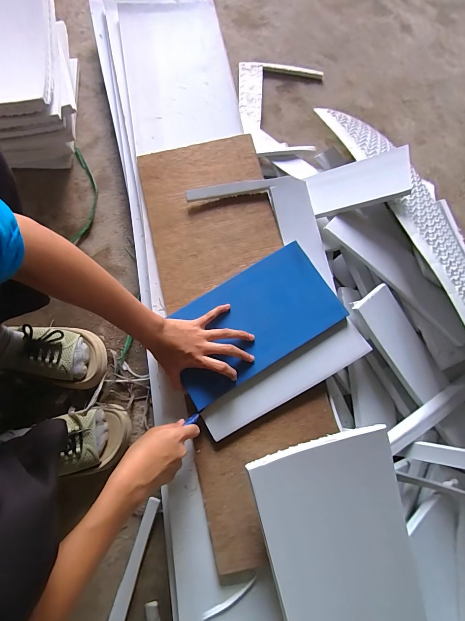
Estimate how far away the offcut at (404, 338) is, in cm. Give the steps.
Endpoints: (367, 294), (433, 397)
Physical size ≈ 19.9 cm
Size in pixels = √((433 - 367)² + (397 - 294)²) = 122 px
Focal length ≈ 300 px
Depth = focal length × physical size / size in pixels = 300 × 19.9 / 122 = 48.9 cm
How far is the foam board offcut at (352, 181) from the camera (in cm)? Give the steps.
Endpoints: (309, 198), (411, 169)
Physical size ≈ 18.4 cm
Size in pixels = √((411 - 309)² + (198 - 169)²) = 106 px
Depth = focal length × physical size / size in pixels = 300 × 18.4 / 106 = 52.1 cm
